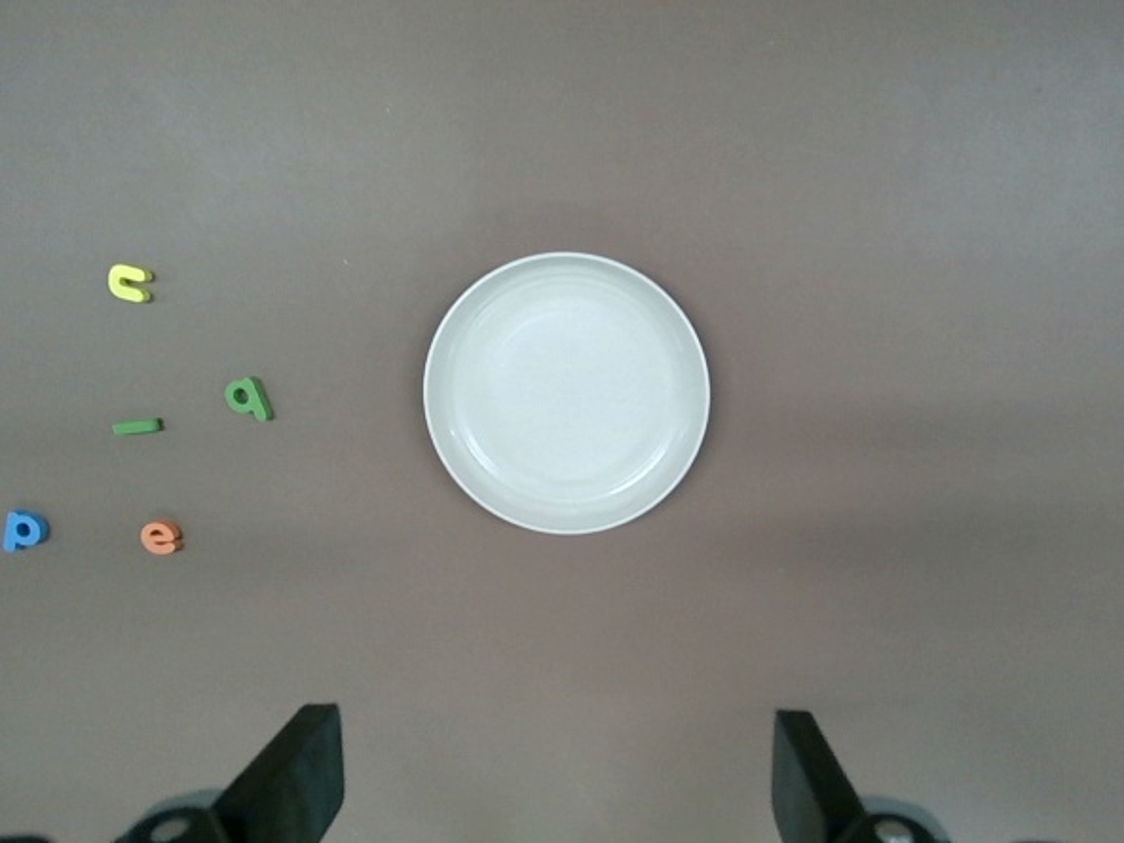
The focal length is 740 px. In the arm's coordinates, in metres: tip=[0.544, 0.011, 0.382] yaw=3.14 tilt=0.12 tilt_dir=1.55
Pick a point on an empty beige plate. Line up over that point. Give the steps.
Empty beige plate: pixel (566, 393)
Where the gripper would land: (592, 418)
Gap right in the picture ≈ -0.018 m
Gap up in the picture ≈ 0.018 m
Picture right, in the arm's axes = (cos(yaw), sin(yaw)) = (cos(3.14), sin(3.14)) = (-1.000, 0.002)
Picture up, in the arm's axes = (-sin(yaw), cos(yaw)) = (-0.002, -1.000)
Move = gap right × picture right + gap up × picture up = -0.018 × (-1.000, 0.002) + 0.018 × (-0.002, -1.000) = (0.018, -0.018) m
Goal = tip + move = (0.544, 0.011) + (0.018, -0.018) = (0.562, -0.007) m
Distance to move = √(0.018² + (-0.018)²) = 0.025 m
Already lined up (within 0.02 m)? 0.025 ≥ 0.02, so no
